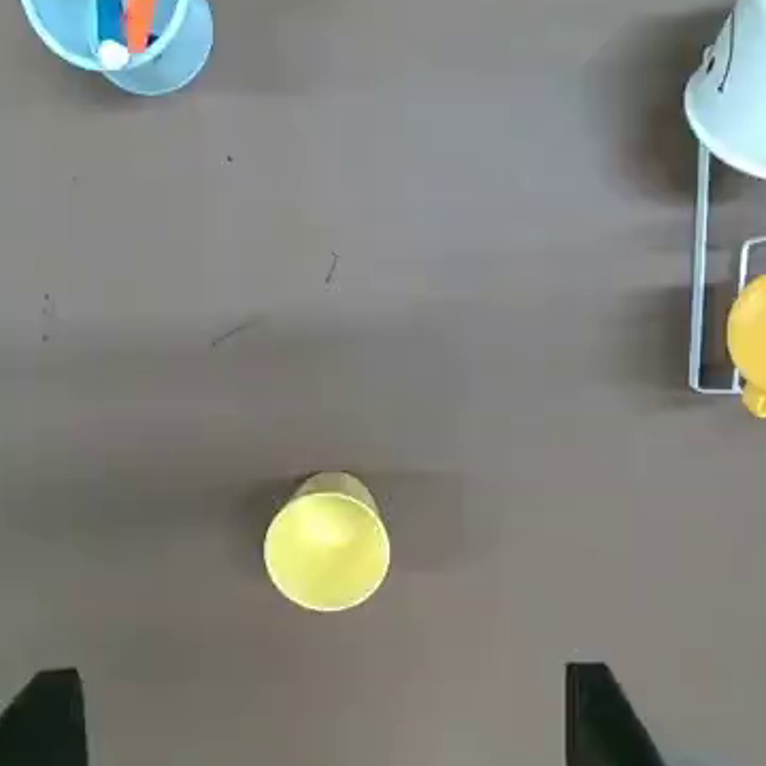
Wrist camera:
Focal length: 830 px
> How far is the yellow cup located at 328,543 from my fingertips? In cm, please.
36.6 cm.
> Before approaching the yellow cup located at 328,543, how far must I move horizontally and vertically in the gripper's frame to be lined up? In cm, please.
Left by 2.3 cm / down by 8.9 cm.
